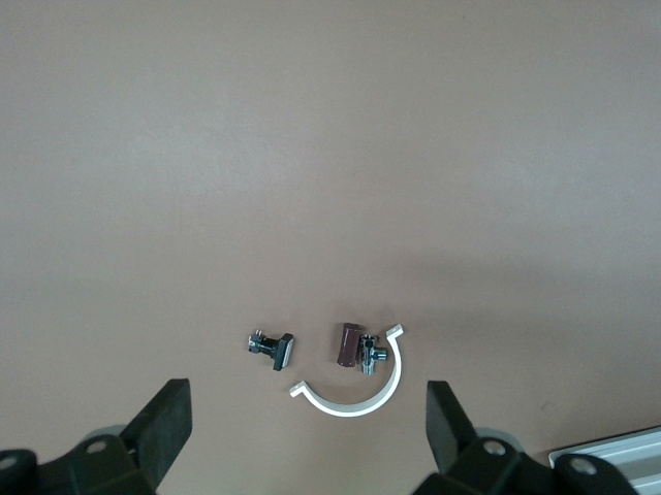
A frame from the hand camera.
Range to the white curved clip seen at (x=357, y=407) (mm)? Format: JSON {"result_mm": 623}
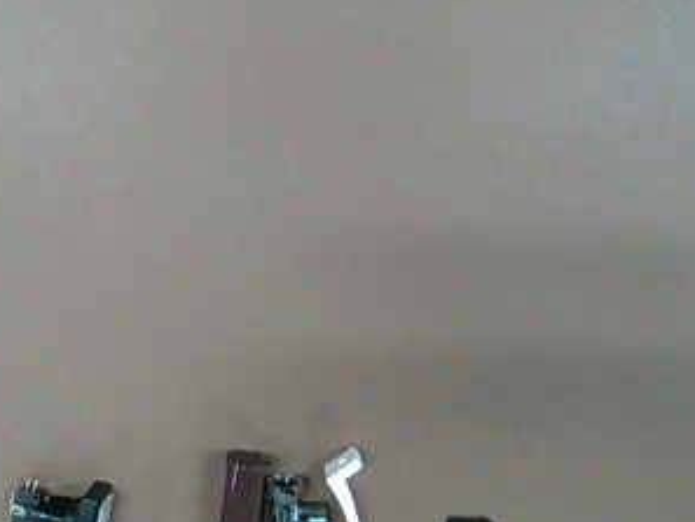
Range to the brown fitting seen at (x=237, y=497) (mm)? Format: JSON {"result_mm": 591}
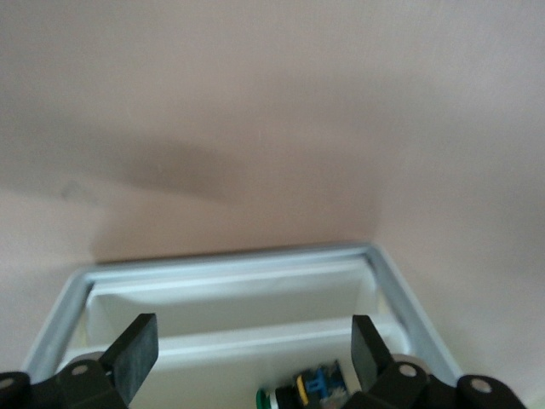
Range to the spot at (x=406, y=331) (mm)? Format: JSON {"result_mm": 247}
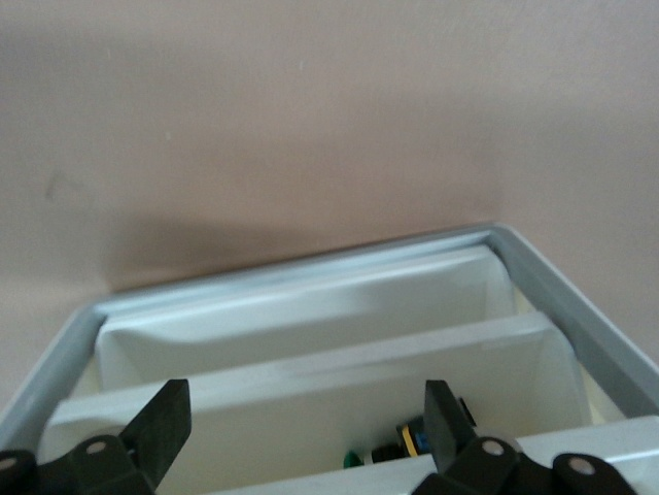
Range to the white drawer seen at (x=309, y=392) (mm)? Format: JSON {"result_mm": 199}
